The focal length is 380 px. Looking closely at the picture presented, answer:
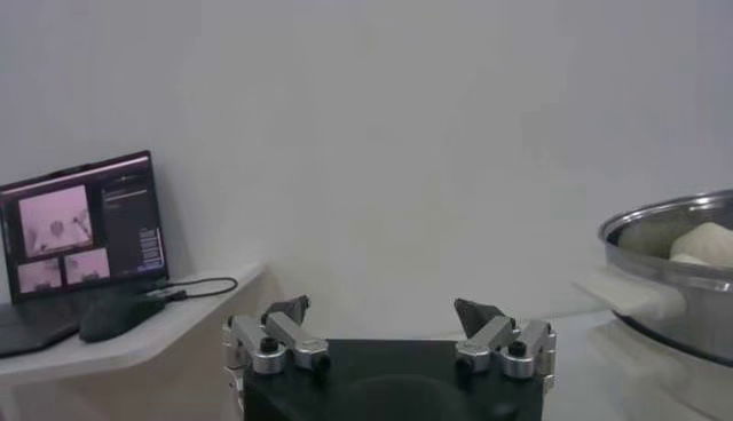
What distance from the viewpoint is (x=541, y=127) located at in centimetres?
62.9

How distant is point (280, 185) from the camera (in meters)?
0.69

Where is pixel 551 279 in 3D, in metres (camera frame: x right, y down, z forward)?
(0.323, 0.119, 0.661)

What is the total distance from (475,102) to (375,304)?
1.323ft

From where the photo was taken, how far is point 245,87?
0.68 m

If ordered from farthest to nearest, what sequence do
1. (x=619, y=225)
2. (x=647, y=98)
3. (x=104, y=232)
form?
(x=104, y=232) → (x=647, y=98) → (x=619, y=225)

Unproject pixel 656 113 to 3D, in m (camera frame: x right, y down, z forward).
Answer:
(0.467, -0.159, 0.604)

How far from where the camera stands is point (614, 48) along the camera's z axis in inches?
23.60

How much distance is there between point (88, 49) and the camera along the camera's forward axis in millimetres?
701

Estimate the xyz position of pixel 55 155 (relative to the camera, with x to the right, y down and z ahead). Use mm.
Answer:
(-617, -112, 734)

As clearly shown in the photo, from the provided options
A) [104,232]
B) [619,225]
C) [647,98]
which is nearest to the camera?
[619,225]

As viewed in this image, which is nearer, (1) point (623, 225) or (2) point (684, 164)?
(1) point (623, 225)

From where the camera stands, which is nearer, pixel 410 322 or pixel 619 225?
pixel 619 225

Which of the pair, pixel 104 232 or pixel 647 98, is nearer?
pixel 647 98

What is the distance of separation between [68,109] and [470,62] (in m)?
0.76

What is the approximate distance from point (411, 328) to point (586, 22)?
0.60 metres

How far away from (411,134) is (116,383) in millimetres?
805

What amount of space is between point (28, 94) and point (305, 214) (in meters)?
0.59

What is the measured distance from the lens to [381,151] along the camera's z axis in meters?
0.67

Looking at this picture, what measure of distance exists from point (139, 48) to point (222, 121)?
0.21 metres

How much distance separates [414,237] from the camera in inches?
26.76

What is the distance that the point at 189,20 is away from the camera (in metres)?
0.67

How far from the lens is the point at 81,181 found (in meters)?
0.70
